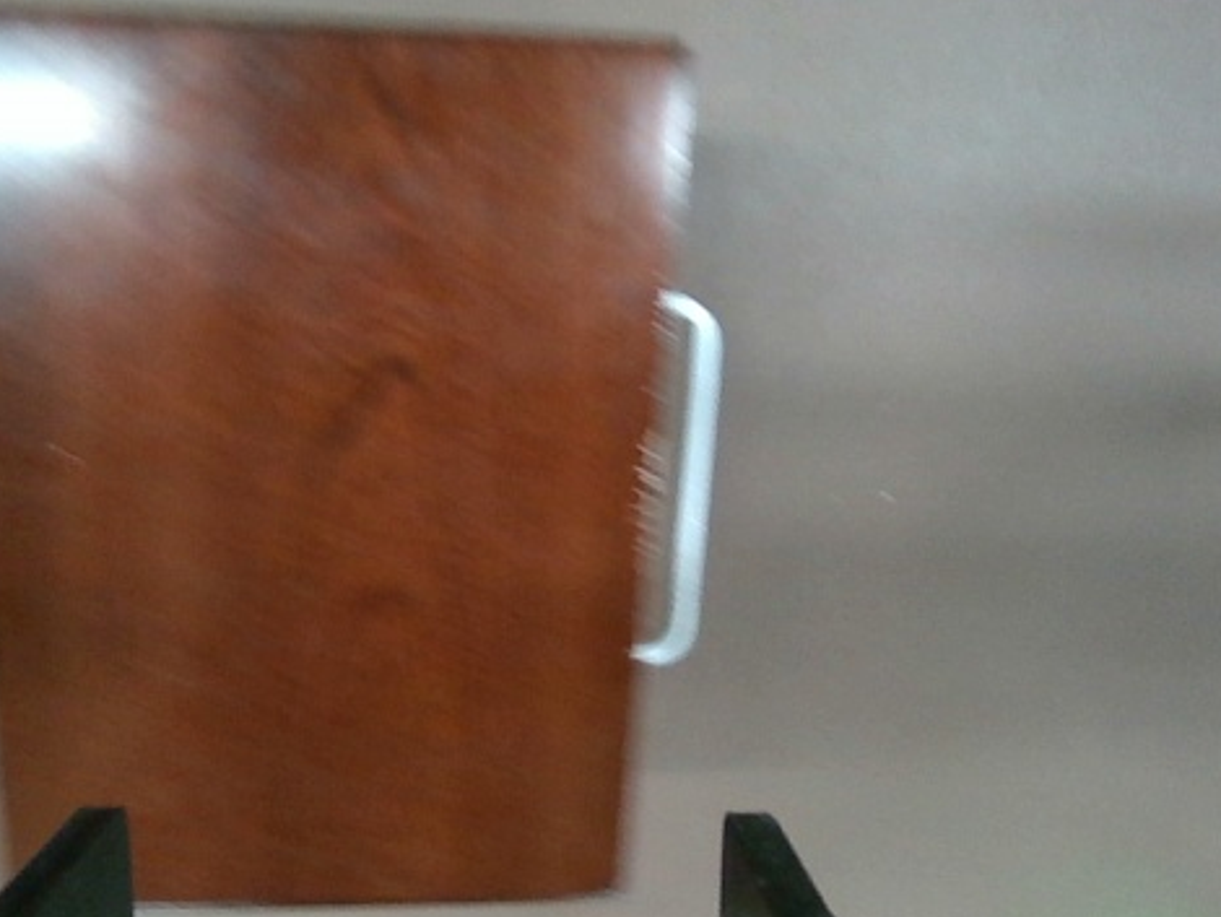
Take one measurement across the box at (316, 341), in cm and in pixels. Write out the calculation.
Actual size: about 33.8 cm
Endpoints: (316, 24), (316, 905)
Size in the image = 905 - 24 = 881 px
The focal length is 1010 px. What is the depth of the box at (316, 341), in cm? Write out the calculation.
Distance = focal length * actual size / size in the image = 1010 * 33.8 / 881 = 38.7 cm
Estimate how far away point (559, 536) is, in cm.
38.6
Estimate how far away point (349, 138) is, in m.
0.346
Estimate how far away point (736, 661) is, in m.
0.644
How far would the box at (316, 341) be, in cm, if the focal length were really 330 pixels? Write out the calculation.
Distance = focal length * actual size / size in the image = 330 * 33.8 / 881 = 12.7 cm
